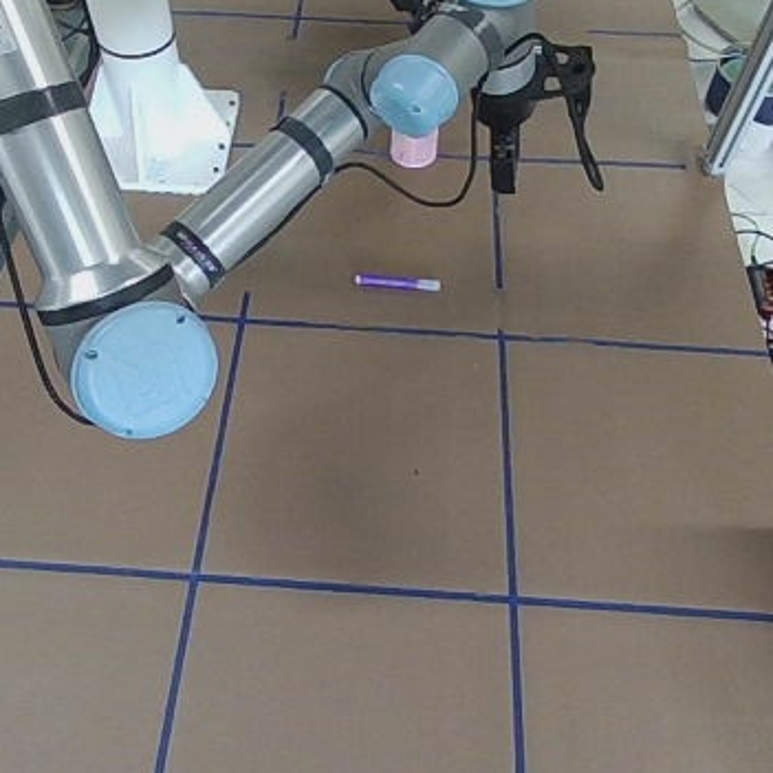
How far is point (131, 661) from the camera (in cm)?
96.4
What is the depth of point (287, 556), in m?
1.039
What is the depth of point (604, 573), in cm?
102.8
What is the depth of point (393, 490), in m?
1.091
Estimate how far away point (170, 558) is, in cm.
103.7
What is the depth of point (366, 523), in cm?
106.4
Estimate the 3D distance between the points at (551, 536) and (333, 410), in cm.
34.1
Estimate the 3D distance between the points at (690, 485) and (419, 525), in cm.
37.2
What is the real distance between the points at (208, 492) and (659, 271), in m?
0.792
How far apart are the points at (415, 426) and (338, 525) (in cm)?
18.4
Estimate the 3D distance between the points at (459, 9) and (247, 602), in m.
0.714
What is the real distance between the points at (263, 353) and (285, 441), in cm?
15.6
